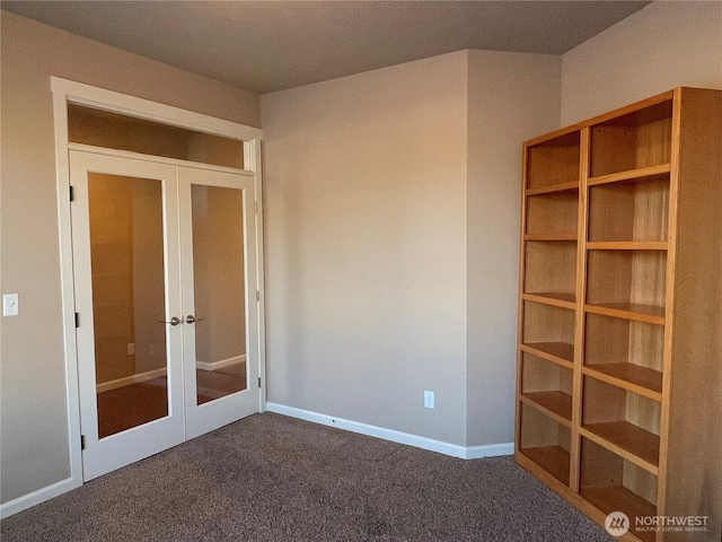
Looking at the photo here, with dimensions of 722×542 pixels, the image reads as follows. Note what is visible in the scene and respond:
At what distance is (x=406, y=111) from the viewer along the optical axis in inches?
128

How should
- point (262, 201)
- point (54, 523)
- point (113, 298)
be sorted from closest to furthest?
1. point (54, 523)
2. point (113, 298)
3. point (262, 201)

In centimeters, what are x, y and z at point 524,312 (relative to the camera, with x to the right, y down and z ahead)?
(106, 27, 306)

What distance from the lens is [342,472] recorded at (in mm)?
2990

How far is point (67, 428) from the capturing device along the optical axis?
2.79 meters

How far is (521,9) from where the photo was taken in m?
2.47

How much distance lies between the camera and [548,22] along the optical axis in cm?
262

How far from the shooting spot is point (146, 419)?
3223 mm

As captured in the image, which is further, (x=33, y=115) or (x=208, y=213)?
(x=208, y=213)

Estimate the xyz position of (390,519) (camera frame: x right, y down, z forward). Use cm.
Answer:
(16, 131, 248)

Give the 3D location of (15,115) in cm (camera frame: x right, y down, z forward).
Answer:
(-184, -83, 251)

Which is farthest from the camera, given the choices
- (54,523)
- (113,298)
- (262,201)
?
(262,201)

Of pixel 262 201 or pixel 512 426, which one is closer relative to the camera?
pixel 512 426

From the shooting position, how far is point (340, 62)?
3.23 metres

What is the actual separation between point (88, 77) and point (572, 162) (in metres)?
3.06

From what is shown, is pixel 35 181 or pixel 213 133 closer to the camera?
pixel 35 181

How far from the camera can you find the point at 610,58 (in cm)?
273

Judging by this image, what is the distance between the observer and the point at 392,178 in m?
3.34

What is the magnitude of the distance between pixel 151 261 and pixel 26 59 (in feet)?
4.39

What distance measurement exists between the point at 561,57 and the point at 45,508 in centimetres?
414

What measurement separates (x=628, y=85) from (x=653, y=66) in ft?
0.57

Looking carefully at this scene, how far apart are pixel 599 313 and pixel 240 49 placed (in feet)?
8.63

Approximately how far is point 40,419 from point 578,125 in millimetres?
3390
